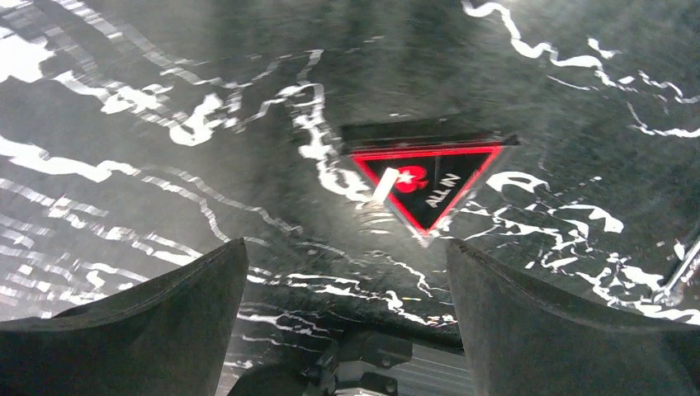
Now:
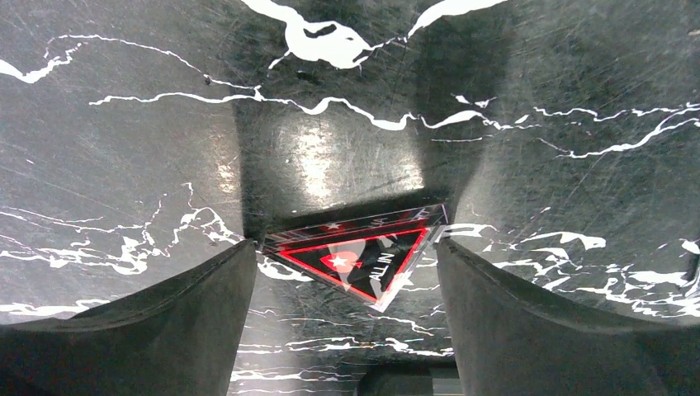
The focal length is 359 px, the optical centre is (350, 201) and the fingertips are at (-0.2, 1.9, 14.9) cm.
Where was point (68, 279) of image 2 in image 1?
[112, 133]
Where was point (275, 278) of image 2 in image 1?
[327, 189]
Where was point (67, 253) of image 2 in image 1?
[133, 97]
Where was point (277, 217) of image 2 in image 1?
[374, 118]
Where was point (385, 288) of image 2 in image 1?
[433, 220]
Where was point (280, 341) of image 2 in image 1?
[283, 270]
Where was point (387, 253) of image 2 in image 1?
[453, 174]
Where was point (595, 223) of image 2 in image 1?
[624, 205]
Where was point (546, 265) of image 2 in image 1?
[566, 239]
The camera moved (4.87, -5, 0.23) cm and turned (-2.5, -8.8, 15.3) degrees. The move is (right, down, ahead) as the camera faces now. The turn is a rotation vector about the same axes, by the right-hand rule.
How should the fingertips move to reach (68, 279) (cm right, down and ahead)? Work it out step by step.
Match in image 1: (112, 133)
Lens distortion: small
With the camera's turn undone = (112, 133) rotated by (2.5, 8.8, -15.3) degrees = (173, 177)
Disparity in x = 173 − 68 = 105 px
Pixels from centre = 173 − 350 = -177 px
Depth = (focal length × move right − pixels from centre × move ahead) / disparity = (359 × 4.87 − (-177) × 0.23) / 105 = (1748.33 − (-40.71)) / 105 = 1789.04 / 105 = 17.0 cm
Right of the camera = (x − centre x) × depth / focal length = (68 − 350) × 17.0 / 359 = -13.4 cm
Down from the camera = (y − centre y) × depth / focal length = (279 − 201) × 17.0 / 359 = 3.7 cm
From the fingertips = (right, down, depth) − fingertips = (-13.4, 3.7, 17.0) − (-0.2, 1.9, 14.9) = (-13.2, 1.8, 2.1) cm
Between the fingers? no
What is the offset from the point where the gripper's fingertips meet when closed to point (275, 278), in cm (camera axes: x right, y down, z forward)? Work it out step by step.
Match in image 1: (327, 189)
Lens distortion: small
With the camera's turn undone = (327, 189) rotated by (2.5, 8.8, -15.3) degrees = (377, 173)
Disparity in y = 173 − 278 = -105 px
Pixels from centre = 173 − 201 = -28 px
Depth = (focal length × move down − pixels from centre × move ahead) / disparity = (359 × (-5) − (-28) × 0.23) / (-105) = (-1795 − (-6.44)) / (-105) = -1788.56 / (-105) = 17.0 cm
Right of the camera = (x − centre x) × depth / focal length = (275 − 350) × 17.0 / 359 = -3.6 cm
Down from the camera = (y − centre y) × depth / focal length = (278 − 201) × 17.0 / 359 = 3.6 cm
From the fingertips = (right, down, depth) − fingertips = (-3.6, 3.6, 17.0) − (-0.2, 1.9, 14.9) = (-3.4, 1.7, 2.1) cm
Between the fingers? no
